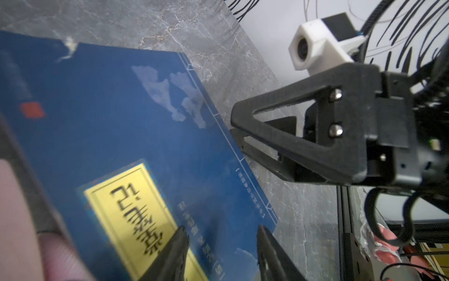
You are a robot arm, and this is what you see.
### move needed by the fingertips to reach the yellow label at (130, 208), gripper frame
4.9 cm to the left / 2.0 cm up / 0.0 cm forward

### what sideways move puts the gripper in line with the book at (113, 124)?
6.5 cm to the left

### Give the depth of the book relative to the camera.
Approx. 9.5 cm

### wrist camera: gripper needs up or down to point at the book?
Up

